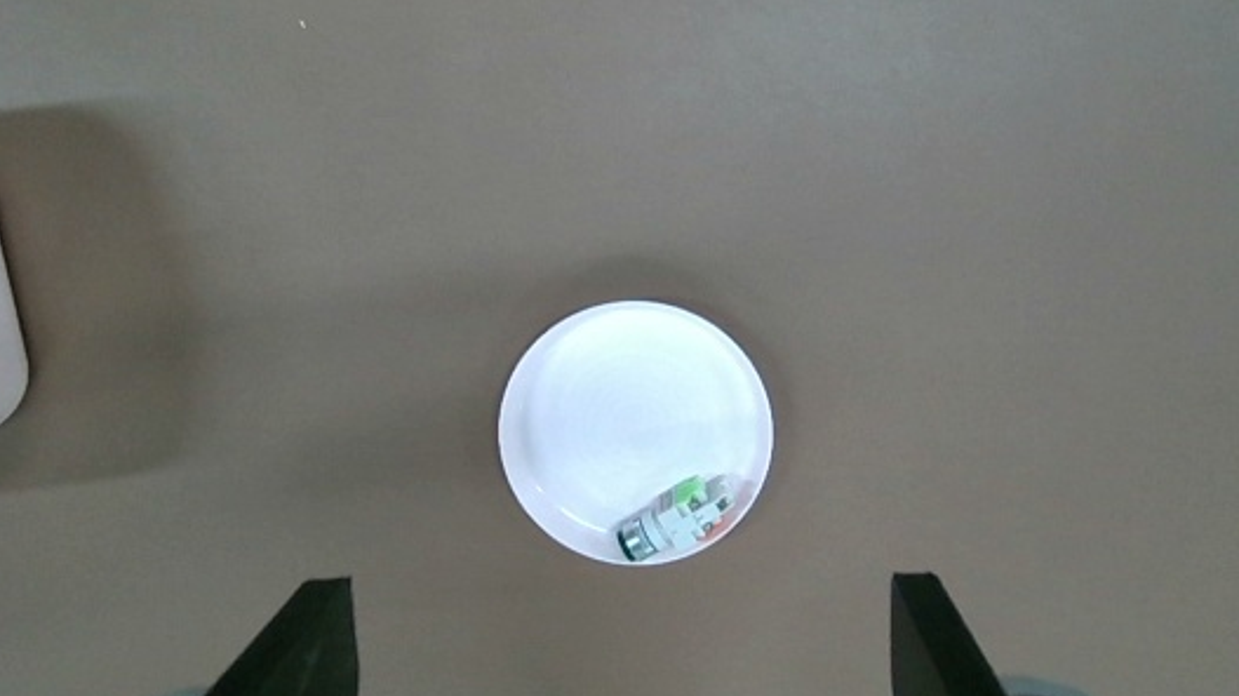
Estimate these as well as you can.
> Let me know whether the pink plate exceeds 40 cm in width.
no
